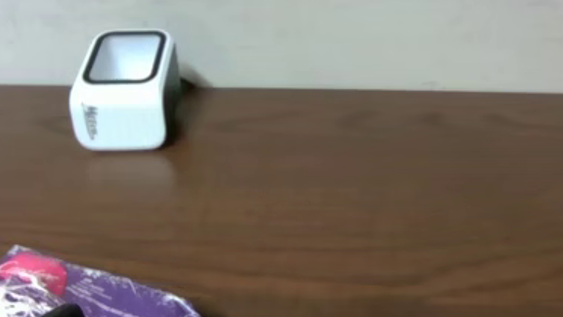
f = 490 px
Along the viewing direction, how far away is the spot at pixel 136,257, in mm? 360
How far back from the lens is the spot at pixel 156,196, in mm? 423
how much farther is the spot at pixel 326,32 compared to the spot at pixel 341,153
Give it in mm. 103
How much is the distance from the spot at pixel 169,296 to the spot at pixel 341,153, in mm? 259
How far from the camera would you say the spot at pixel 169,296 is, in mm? 250
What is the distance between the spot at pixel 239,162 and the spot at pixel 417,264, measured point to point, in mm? 201
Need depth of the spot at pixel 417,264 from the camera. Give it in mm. 334
